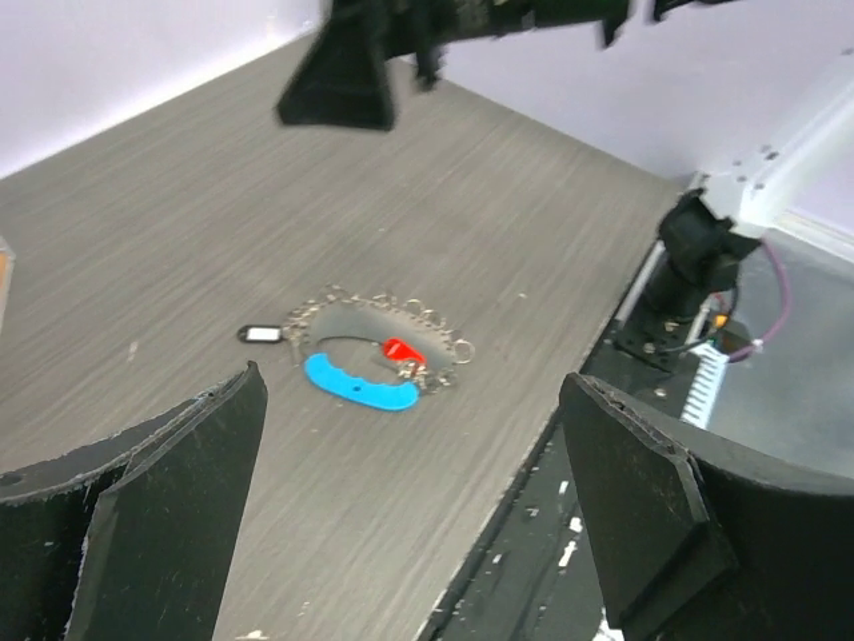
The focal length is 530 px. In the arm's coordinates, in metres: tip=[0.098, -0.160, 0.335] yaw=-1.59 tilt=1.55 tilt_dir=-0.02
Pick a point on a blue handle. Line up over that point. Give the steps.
Blue handle: pixel (383, 397)
Spot straight below the gripper: (379, 608)
Gap right in the image ~ -0.004 m
Gap up in the image ~ 0.183 m
Image right, in the arm's axes = (cos(yaw), sin(yaw)) = (cos(-1.59), sin(-1.59)) = (-0.019, -1.000)
Image up, in the arm's axes = (-sin(yaw), cos(yaw)) = (1.000, -0.019)
Move = gap right * image right + gap up * image up = -0.004 * (-0.019, -1.000) + 0.183 * (1.000, -0.019) = (0.183, 0.001) m
Target = tip + move = (0.098, -0.160) + (0.183, 0.001) = (0.281, -0.159) m
Distance to move = sqrt(0.183**2 + 0.001**2) = 0.183 m
Lined up before the move (within 0.02 m)? 0.183 >= 0.02, so no
